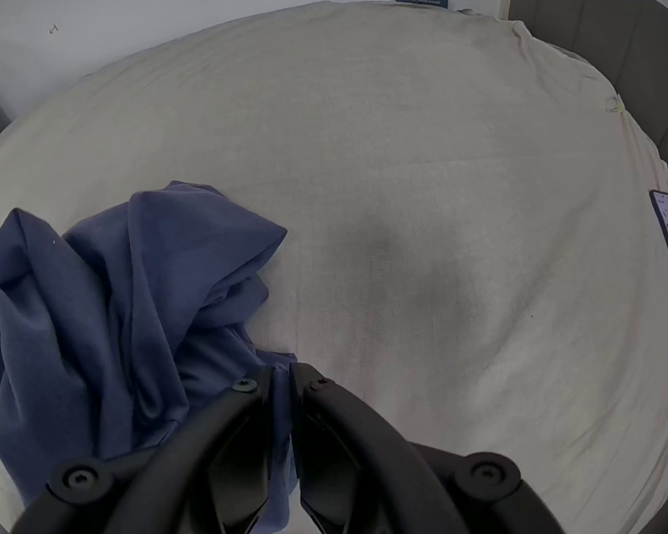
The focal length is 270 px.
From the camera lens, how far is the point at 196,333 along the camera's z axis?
0.452 feet

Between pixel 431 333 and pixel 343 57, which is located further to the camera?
pixel 343 57

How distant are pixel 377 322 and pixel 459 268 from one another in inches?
2.61

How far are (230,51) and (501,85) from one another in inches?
17.47

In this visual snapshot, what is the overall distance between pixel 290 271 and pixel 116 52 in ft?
3.642

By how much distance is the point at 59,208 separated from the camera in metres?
0.203

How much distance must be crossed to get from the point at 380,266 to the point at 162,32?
102.6 cm

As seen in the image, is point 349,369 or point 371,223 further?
point 371,223

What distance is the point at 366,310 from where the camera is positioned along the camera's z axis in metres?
0.161

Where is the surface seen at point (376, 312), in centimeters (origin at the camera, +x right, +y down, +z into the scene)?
(2.5, 2.7, 16.0)

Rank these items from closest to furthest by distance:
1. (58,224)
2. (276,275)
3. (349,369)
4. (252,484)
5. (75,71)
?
1. (252,484)
2. (349,369)
3. (276,275)
4. (58,224)
5. (75,71)

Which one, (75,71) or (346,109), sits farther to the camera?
(75,71)

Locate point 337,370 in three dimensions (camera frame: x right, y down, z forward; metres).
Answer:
(0.003, 0.058, 0.147)

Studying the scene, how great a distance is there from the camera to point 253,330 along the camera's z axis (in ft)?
0.511

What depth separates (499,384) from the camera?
14.0 cm

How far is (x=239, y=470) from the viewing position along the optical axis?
0.211 feet

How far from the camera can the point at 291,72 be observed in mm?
291

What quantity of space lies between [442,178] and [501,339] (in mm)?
126

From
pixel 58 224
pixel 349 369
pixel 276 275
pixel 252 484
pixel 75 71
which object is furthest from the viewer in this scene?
pixel 75 71

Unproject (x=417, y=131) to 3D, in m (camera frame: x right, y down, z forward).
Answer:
(0.081, -0.121, 0.226)

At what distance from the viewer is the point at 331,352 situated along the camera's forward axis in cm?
15.1

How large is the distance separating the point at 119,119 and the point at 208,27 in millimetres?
556

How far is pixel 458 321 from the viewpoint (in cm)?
15.7
